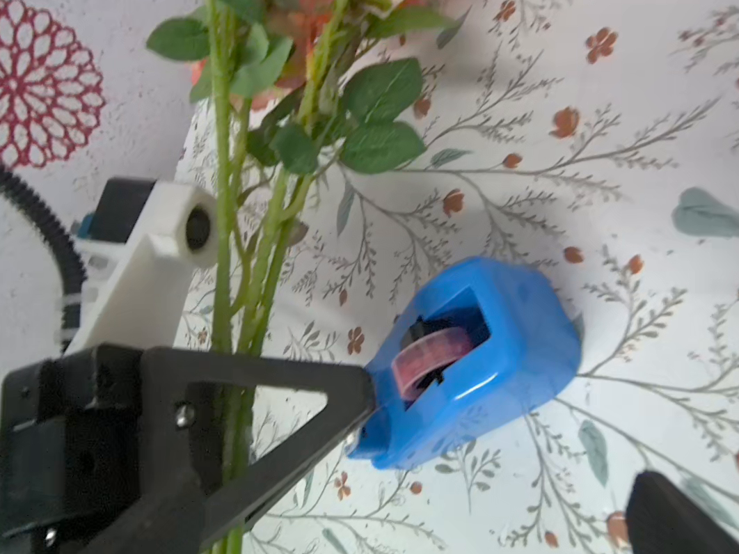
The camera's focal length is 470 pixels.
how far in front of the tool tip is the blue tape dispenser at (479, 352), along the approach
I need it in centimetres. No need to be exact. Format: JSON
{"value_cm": 8}
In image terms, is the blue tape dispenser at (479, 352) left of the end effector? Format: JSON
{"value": false}
